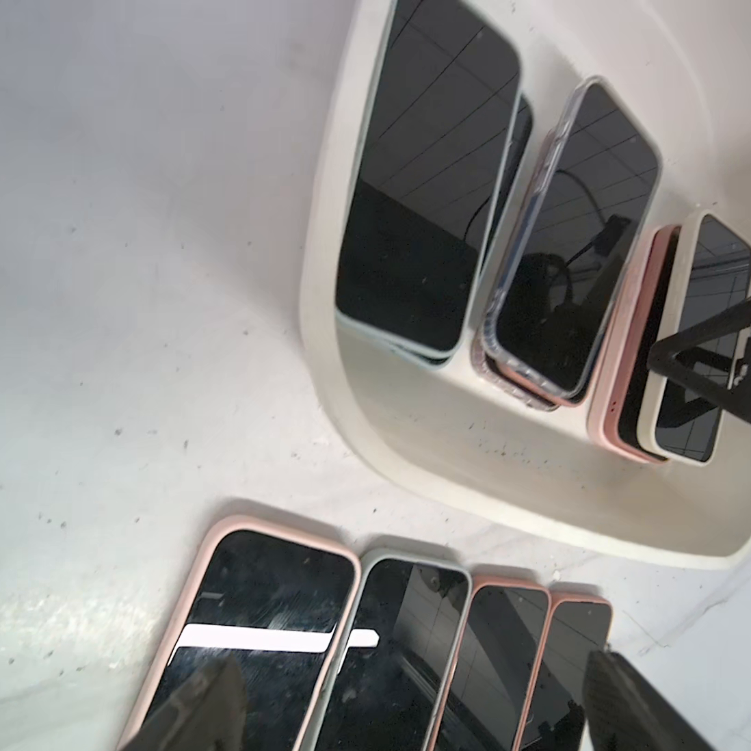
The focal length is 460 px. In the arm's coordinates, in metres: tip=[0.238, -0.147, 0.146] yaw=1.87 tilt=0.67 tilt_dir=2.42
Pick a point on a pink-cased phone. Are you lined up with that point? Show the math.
Pink-cased phone: at (239, 522)
Where the gripper would land if lowered straight down: (229, 498)
Gap right in the image ≈ 0.002 m
Gap up in the image ≈ -0.009 m
Image right, in the arm's axes = (cos(yaw), sin(yaw)) = (cos(1.87), sin(1.87)) = (-0.295, 0.956)
Image up, in the arm's axes = (-sin(yaw), cos(yaw)) = (-0.956, -0.295)
Move = gap right × image right + gap up × image up = 0.002 × (-0.295, 0.956) + (-0.009) × (-0.956, -0.295) = (0.008, 0.005) m
Goal = tip + move = (0.238, -0.147) + (0.008, 0.005) = (0.246, -0.142) m
Distance to move = √(0.008² + 0.005²) = 0.009 m
Lined up (within 0.02 m)? 0.009 < 0.02, so yes
